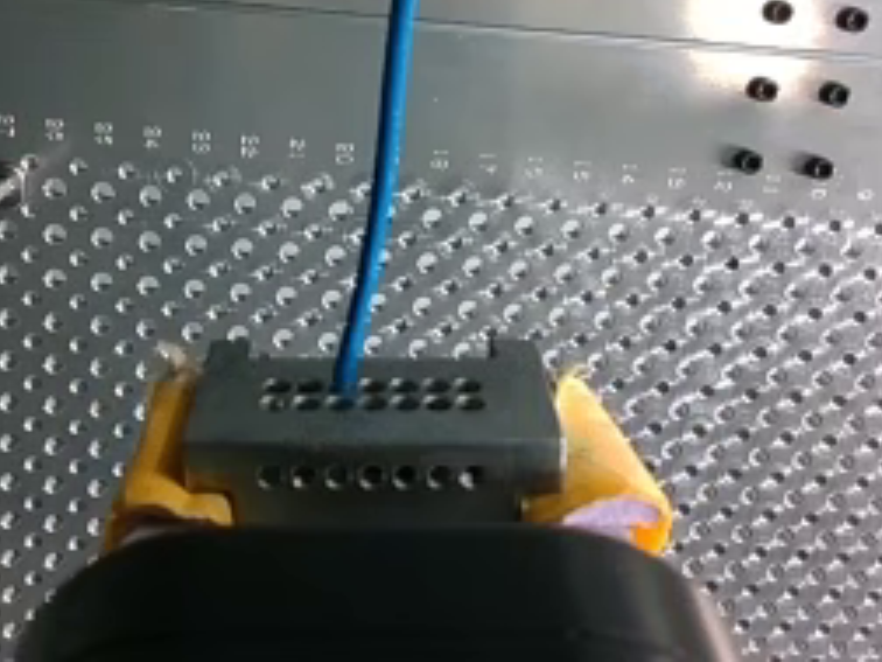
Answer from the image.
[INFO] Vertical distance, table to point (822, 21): 0.0cm
